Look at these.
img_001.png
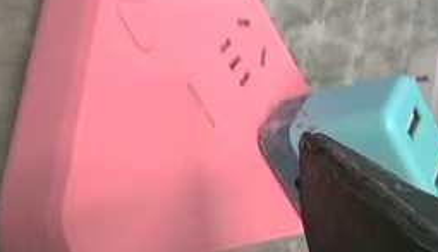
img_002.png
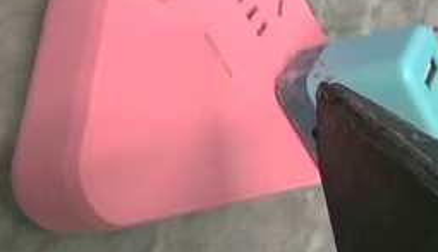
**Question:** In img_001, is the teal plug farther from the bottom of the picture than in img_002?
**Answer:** No.

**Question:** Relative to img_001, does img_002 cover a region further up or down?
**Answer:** Down.

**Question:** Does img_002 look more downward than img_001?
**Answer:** Yes.

